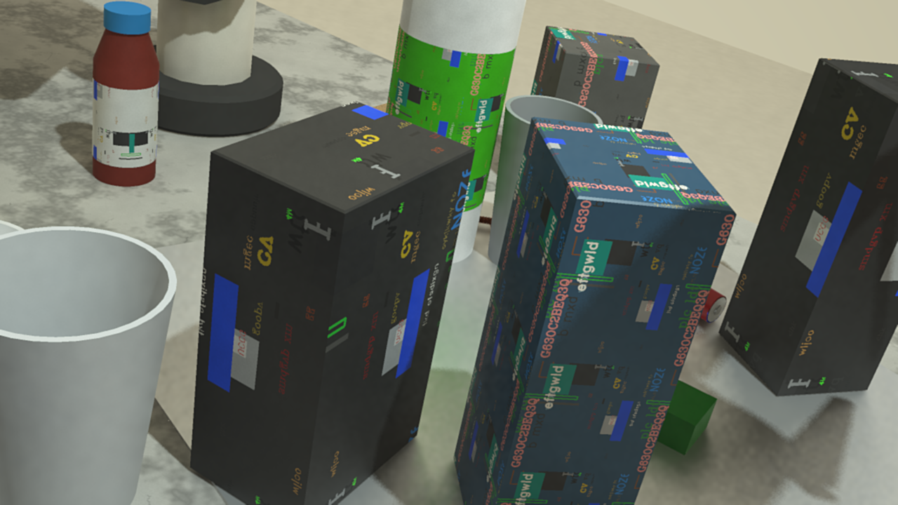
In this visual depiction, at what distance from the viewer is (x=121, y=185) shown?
69.3cm

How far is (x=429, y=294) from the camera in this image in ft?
1.480

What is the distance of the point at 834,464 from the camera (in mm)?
552

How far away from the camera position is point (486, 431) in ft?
1.445

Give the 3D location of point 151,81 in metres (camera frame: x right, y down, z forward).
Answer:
(-0.202, -0.116, 0.668)

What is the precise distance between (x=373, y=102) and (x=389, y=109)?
289mm

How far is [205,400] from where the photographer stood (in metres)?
0.437

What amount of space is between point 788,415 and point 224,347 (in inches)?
13.62

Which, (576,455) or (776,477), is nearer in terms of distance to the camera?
(576,455)

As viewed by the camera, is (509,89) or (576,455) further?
(509,89)

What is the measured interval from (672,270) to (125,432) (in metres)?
0.227

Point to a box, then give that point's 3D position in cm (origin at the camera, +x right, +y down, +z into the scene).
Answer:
(321,301), at (-4.9, 1.9, 37.9)

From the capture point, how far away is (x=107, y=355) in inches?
14.41

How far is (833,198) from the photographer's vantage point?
21.88 inches

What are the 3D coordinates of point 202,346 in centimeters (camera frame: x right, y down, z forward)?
(-10.6, 4.1, 42.6)

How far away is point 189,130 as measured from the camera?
0.783 metres

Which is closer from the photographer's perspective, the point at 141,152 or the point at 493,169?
the point at 141,152

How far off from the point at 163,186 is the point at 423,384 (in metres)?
0.310
